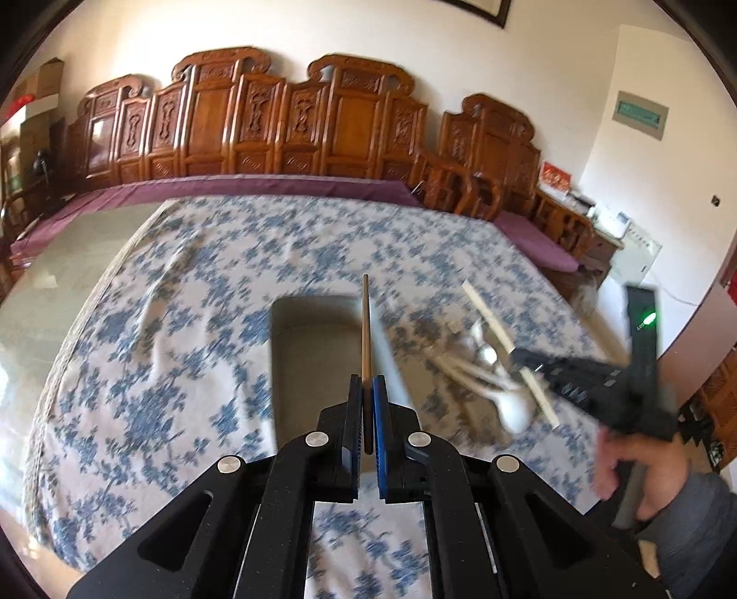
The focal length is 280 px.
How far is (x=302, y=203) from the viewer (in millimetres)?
659

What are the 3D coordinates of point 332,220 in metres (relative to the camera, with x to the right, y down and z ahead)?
(-0.080, -0.211, 0.616)

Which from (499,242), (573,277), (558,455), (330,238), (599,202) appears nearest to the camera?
(558,455)

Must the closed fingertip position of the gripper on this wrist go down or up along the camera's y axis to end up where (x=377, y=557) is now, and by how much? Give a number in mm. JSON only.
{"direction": "down", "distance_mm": 178}

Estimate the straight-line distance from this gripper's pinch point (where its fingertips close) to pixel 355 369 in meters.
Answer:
0.202

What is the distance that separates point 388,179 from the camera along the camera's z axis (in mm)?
1314

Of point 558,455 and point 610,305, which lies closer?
point 558,455

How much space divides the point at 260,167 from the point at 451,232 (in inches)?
38.40

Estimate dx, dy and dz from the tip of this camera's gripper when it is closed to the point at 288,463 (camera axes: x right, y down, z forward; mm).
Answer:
(-22, 7, -61)

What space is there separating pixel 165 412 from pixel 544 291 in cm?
75.6

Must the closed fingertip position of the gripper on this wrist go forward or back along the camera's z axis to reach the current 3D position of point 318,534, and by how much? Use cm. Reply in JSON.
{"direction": "forward", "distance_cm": 5.7}

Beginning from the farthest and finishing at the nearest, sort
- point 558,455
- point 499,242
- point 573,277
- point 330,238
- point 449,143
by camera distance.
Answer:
point 449,143 → point 573,277 → point 499,242 → point 330,238 → point 558,455

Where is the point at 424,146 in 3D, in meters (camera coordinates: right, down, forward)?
(0.299, -0.883, 1.295)

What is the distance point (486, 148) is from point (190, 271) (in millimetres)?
1563

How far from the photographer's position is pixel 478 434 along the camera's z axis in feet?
0.959

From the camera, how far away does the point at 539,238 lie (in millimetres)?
1200

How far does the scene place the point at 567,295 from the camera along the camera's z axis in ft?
4.054

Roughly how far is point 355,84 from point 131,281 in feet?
4.188

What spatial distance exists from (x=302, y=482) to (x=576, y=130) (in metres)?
2.309

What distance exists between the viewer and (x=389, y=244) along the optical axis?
1.905 feet

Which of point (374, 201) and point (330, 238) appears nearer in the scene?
point (330, 238)

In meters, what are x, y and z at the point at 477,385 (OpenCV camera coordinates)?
(0.144, 0.095, 0.344)

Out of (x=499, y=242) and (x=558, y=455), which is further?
(x=499, y=242)

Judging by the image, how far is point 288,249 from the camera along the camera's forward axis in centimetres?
49.4

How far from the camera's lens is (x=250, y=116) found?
1.002 meters

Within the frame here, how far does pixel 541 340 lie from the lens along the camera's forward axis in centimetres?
44.8

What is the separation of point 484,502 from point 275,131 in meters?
1.429
